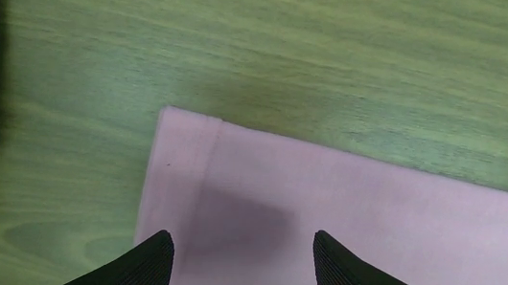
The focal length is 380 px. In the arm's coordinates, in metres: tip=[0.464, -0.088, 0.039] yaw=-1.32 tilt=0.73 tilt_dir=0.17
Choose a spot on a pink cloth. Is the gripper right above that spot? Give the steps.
Pink cloth: pixel (242, 197)
Going straight down, the gripper lands at: (240, 221)
Gap right in the picture ≈ 0.001 m
Gap up in the picture ≈ 0.012 m
Picture right, in the arm's axes = (cos(yaw), sin(yaw)) = (cos(-1.32), sin(-1.32)) = (0.248, -0.969)
Picture up, in the arm's axes = (-sin(yaw), cos(yaw)) = (0.969, 0.248)
Move = gap right · picture right + gap up · picture up = 0.001 · (0.248, -0.969) + 0.012 · (0.969, 0.248) = (0.012, 0.002) m
Goal = tip + move = (0.464, -0.088) + (0.012, 0.002) = (0.476, -0.086) m
Distance to move = √(0.012² + 0.002²) = 0.012 m
Lined up (within 0.02 m)? 0.012 < 0.02, so yes
